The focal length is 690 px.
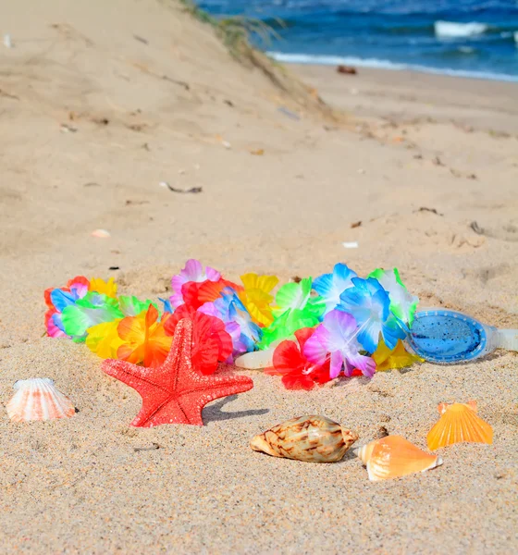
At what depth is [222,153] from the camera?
566cm

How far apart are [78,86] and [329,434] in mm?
4951

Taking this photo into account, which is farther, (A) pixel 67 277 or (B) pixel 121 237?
(B) pixel 121 237

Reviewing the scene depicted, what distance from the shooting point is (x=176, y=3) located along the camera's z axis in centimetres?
920

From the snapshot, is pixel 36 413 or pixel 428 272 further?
pixel 428 272

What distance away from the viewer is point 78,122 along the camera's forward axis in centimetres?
560

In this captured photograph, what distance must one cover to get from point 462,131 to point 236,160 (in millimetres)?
3446

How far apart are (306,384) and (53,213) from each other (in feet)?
8.33

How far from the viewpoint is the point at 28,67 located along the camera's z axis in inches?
241

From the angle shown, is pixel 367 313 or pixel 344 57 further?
pixel 344 57

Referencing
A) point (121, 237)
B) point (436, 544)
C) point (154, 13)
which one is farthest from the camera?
point (154, 13)

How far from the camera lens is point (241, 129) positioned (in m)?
6.25

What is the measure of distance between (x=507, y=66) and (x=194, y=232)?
11.7 metres

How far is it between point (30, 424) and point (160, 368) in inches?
17.5

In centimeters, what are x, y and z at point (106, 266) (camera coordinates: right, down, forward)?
(-80, -6, 364)

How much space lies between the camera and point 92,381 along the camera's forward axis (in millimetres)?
2529

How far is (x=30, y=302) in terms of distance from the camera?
10.6 feet

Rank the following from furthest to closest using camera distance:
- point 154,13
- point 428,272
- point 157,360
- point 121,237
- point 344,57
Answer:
1. point 344,57
2. point 154,13
3. point 121,237
4. point 428,272
5. point 157,360

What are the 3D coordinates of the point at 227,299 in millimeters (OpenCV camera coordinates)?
(-122, 83, 2662)

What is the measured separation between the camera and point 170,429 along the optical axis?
7.13ft

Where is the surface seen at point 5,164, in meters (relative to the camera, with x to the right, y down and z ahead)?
(-1.76, -0.78, 4.80)

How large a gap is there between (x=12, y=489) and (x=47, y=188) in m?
3.11

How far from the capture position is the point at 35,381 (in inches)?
90.5
